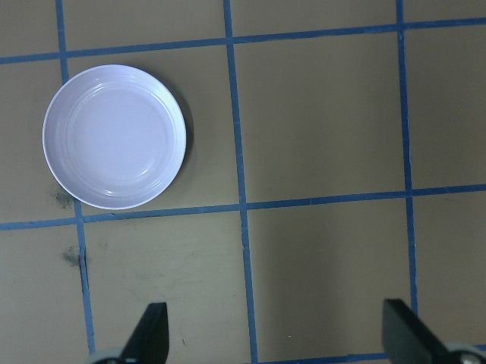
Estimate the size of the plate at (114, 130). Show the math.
Physical size ≈ 19.9 cm
Edge pixels: (114, 64), (114, 208)
Size in the image = 208 - 64 = 144 px
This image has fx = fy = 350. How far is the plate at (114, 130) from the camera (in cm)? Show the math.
Depth = focal length * physical size / size in the image = 350 * 19.9 / 144 = 48.4 cm
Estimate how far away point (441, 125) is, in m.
0.503
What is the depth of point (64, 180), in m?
0.490
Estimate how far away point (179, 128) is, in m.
0.492
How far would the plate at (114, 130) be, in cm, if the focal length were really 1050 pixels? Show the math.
Depth = focal length * physical size / size in the image = 1050 * 19.9 / 144 = 145.1 cm
